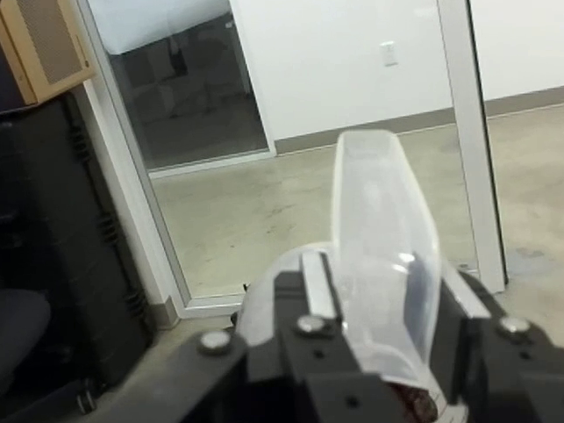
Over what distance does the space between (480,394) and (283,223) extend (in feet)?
9.65

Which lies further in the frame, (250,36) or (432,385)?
(250,36)

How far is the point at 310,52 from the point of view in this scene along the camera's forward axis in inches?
142.15

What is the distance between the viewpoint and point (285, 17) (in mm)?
3565

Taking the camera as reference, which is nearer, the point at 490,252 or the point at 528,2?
the point at 490,252

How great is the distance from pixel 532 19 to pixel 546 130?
627mm

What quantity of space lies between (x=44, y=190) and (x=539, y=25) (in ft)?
9.28

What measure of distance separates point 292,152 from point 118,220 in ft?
6.17

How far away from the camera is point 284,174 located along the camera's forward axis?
3675mm

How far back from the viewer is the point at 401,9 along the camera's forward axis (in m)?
3.38

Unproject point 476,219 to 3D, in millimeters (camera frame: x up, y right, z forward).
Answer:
(-27, 608, 2048)

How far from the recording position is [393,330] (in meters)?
0.16

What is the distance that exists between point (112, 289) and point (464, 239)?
1.33 m

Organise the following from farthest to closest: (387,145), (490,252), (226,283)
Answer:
(226,283), (490,252), (387,145)

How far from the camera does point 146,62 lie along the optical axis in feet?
12.83

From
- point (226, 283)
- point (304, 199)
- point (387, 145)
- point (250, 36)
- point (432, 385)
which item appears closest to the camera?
point (432, 385)

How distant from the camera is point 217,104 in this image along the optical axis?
3.98 metres

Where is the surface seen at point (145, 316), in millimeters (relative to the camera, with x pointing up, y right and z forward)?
(-385, -502, 2327)

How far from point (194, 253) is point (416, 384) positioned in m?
2.88

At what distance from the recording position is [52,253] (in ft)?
6.29

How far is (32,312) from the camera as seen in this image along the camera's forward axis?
1658 mm

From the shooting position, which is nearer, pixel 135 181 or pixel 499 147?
pixel 135 181

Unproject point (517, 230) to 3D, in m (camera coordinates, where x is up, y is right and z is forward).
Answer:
(-0.073, 0.895, 2.505)
